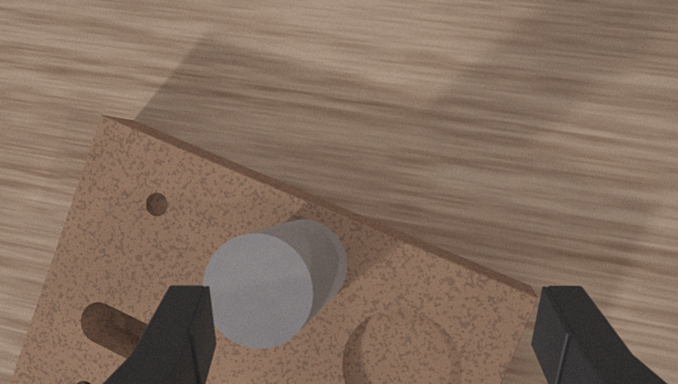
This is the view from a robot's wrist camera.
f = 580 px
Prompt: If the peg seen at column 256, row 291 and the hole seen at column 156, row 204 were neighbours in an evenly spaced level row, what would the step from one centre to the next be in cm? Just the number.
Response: 8

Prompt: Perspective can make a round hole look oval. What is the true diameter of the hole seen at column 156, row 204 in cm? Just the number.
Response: 1

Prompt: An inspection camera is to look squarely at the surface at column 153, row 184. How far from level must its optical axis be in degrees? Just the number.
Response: 90

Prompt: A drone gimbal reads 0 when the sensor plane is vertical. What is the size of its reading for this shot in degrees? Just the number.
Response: 78

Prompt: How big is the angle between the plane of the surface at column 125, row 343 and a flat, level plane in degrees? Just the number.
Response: 90

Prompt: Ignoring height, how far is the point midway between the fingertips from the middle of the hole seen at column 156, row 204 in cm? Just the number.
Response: 12

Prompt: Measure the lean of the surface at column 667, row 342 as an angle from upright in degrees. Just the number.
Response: 90

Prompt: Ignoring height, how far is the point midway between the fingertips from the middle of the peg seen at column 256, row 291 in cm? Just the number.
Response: 5

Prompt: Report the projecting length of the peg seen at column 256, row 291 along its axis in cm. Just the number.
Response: 6

